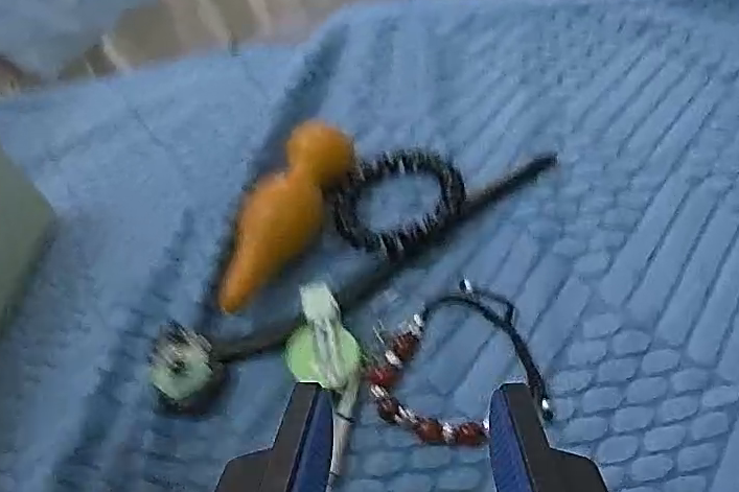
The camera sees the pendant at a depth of 216 mm.
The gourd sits 235 mm from the camera.
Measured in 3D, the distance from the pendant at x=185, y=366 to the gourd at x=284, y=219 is 65 mm.
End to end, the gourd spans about 84 mm.
